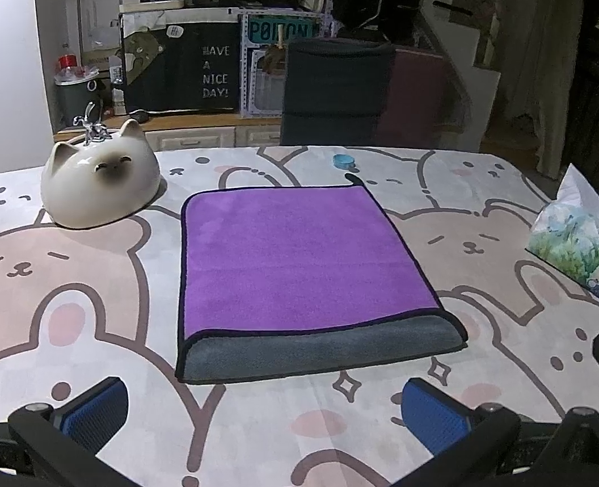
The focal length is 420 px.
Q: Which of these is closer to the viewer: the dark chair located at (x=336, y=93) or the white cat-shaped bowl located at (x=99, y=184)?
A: The white cat-shaped bowl.
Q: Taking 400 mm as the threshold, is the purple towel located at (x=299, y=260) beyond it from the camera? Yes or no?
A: Yes.
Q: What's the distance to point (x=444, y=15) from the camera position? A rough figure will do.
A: Roughly 2029 mm.
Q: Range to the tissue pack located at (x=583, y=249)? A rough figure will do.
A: Roughly 527 mm.
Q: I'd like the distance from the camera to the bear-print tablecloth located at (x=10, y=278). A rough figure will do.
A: Roughly 436 mm.
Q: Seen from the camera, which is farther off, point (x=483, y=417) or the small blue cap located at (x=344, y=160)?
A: The small blue cap located at (x=344, y=160).
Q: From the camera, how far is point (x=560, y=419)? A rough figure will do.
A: Roughly 362 mm.
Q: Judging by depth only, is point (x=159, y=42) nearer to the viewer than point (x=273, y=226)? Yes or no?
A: No.
